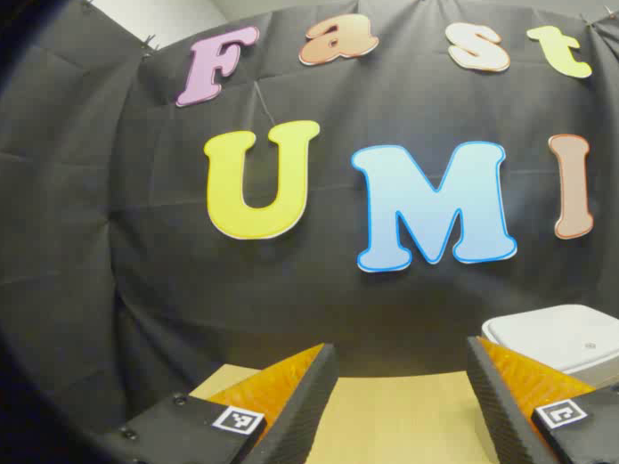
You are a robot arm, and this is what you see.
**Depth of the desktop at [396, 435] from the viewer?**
43.8 centimeters

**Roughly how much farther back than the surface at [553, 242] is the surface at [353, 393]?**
12.5 centimeters

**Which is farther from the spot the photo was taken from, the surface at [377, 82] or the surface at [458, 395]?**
the surface at [377, 82]

